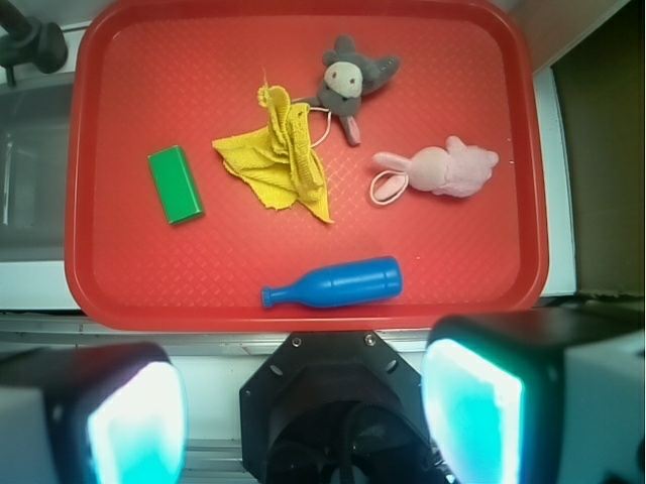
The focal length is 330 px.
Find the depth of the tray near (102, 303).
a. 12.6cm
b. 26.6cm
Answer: b. 26.6cm
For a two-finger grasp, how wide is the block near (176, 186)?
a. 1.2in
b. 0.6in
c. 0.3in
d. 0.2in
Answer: a. 1.2in
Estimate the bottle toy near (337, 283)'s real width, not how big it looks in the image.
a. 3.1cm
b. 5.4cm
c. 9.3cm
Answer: a. 3.1cm
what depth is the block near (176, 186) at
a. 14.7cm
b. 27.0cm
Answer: b. 27.0cm
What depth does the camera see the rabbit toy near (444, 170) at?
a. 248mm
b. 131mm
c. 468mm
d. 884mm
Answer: a. 248mm
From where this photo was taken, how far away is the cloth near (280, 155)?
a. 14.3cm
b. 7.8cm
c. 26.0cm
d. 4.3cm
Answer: c. 26.0cm
